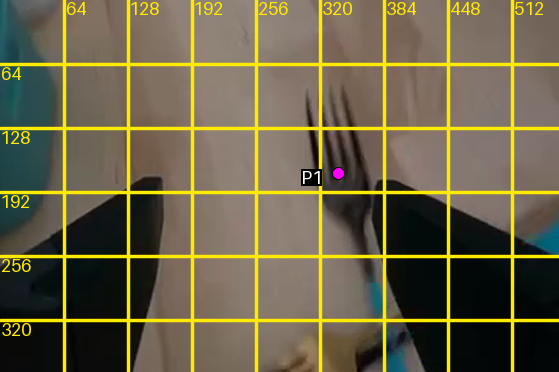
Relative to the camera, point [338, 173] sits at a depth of 25 cm.
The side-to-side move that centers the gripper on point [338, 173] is 4 cm to the right.
